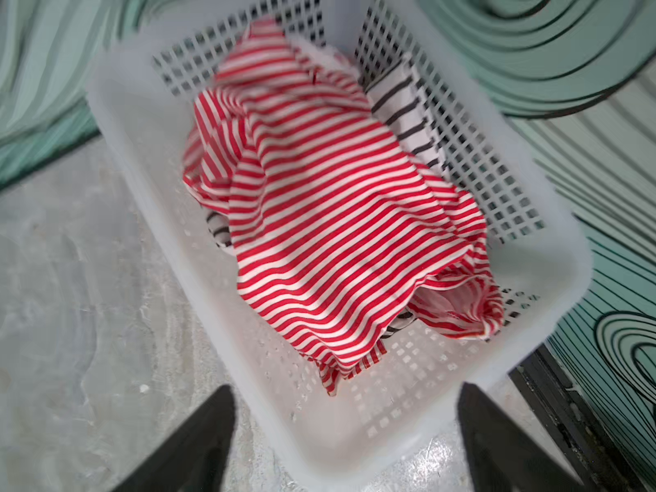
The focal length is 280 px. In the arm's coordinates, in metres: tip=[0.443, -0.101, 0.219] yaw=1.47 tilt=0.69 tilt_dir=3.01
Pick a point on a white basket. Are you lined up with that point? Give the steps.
White basket: pixel (335, 438)
Where the gripper would land if it went straight down: (336, 347)
Gap right in the image ≈ 0.000 m
Gap up in the image ≈ -0.056 m
Image right, in the arm's axes = (cos(yaw), sin(yaw)) = (cos(1.47), sin(1.47)) = (0.101, 0.995)
Image up, in the arm's axes = (-sin(yaw), cos(yaw)) = (-0.995, 0.101)
Move = gap right × image right + gap up × image up = 0.000 × (0.101, 0.995) + (-0.056) × (-0.995, 0.101) = (0.056, -0.006) m
Goal = tip + move = (0.443, -0.101) + (0.056, -0.006) = (0.499, -0.107) m
Length of the move = √(0.056² + (-0.006)²) = 0.056 m
Lined up (within 0.02 m)? 0.056 ≥ 0.02, so no
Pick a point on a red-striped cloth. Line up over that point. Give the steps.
Red-striped cloth: pixel (357, 236)
Where the gripper would land if it went straight down: (336, 347)
Gap right in the image ≈ 0.017 m
Gap up in the image ≈ 0.081 m
Image right, in the arm's axes = (cos(yaw), sin(yaw)) = (cos(1.47), sin(1.47)) = (0.101, 0.995)
Image up, in the arm's axes = (-sin(yaw), cos(yaw)) = (-0.995, 0.101)
Move = gap right × image right + gap up × image up = 0.017 × (0.101, 0.995) + 0.081 × (-0.995, 0.101) = (-0.079, 0.025) m
Goal = tip + move = (0.443, -0.101) + (-0.079, 0.025) = (0.364, -0.076) m
Length of the move = √((-0.079)² + 0.025²) = 0.083 m
Lined up before the move (within 0.02 m)? 0.083 ≥ 0.02, so no
